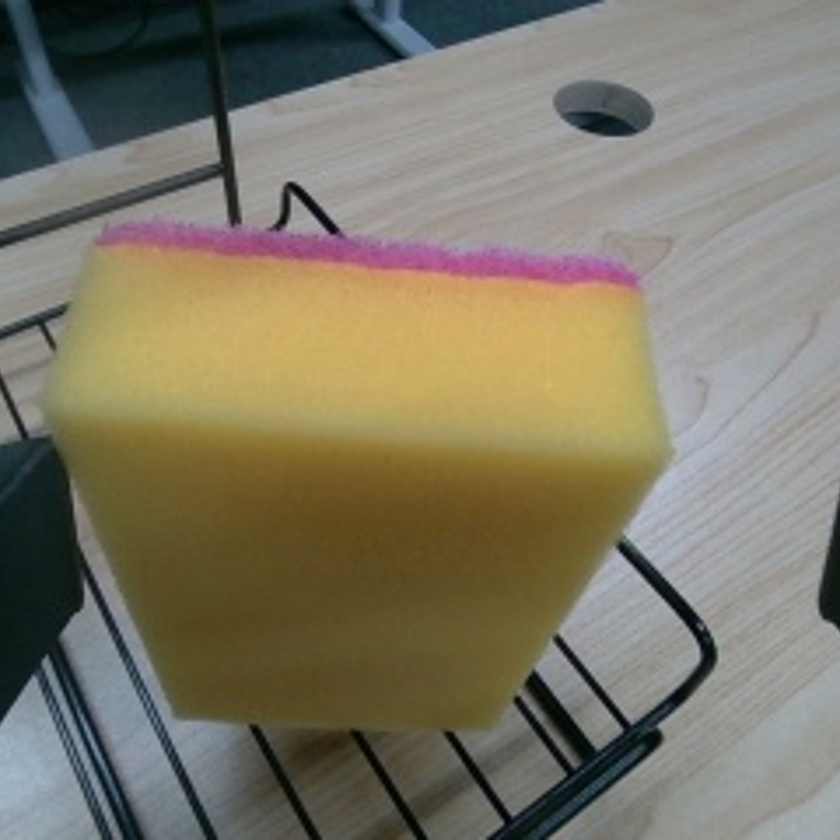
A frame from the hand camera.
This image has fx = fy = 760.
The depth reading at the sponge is 0.083 meters.
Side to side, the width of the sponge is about 0.064 meters.
